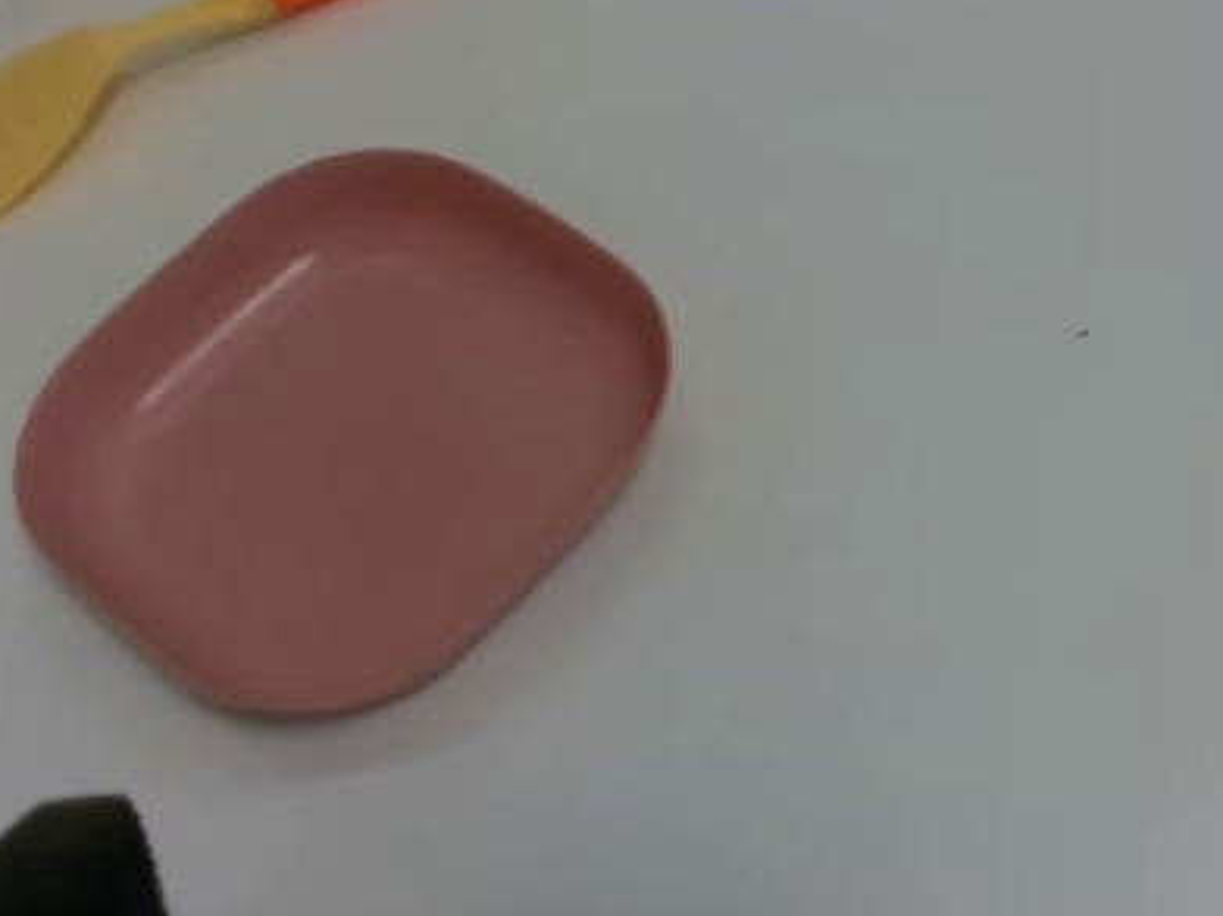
object width the plate: 14.7 cm
depth of the plate: 46.9 cm
